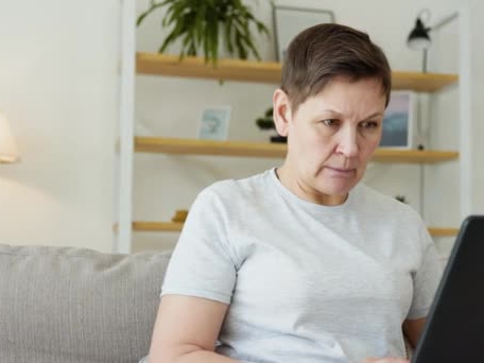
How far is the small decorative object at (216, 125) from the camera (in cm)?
318.9
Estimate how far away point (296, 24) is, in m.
3.406
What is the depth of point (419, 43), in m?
3.338
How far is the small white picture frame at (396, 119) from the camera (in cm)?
334.8
